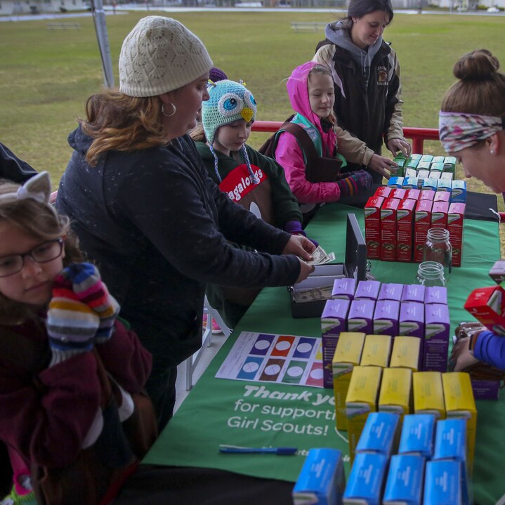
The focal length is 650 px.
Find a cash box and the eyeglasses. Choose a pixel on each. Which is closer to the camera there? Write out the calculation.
Cash box: pixel (328, 274), depth: about 163.2 cm
Eyeglasses: pixel (20, 259), depth: about 108.4 cm
Depths: 108.4 < 163.2
Answer: eyeglasses
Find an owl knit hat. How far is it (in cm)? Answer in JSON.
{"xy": [227, 114], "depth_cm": 188.0}
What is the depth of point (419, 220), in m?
1.768
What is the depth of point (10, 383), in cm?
104.8
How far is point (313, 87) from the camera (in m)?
2.266
